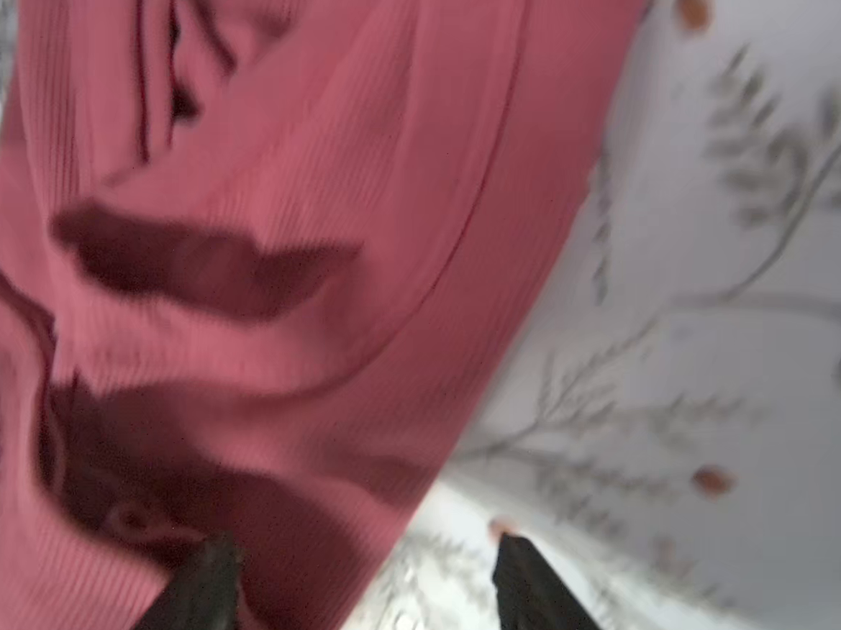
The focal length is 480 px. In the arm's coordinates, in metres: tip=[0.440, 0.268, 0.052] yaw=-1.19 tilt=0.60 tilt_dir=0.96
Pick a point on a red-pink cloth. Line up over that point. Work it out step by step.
Red-pink cloth: pixel (296, 152)
Spot straight below the gripper: (395, 517)
Offset right in the image ≈ -0.019 m
Offset up in the image ≈ 0.081 m
Image right, in the arm's axes = (cos(yaw), sin(yaw)) = (cos(-1.19), sin(-1.19)) = (0.372, -0.928)
Image up, in the arm's axes = (-sin(yaw), cos(yaw)) = (0.928, 0.372)
Move = offset right · image right + offset up · image up = -0.019 · (0.372, -0.928) + 0.081 · (0.928, 0.372) = (0.068, 0.048) m
Goal = tip + move = (0.440, 0.268) + (0.068, 0.048) = (0.508, 0.316) m
Distance to move = √(0.068² + 0.048²) = 0.083 m
Lined up before moving (within 0.02 m)? 0.083 ≥ 0.02, so no
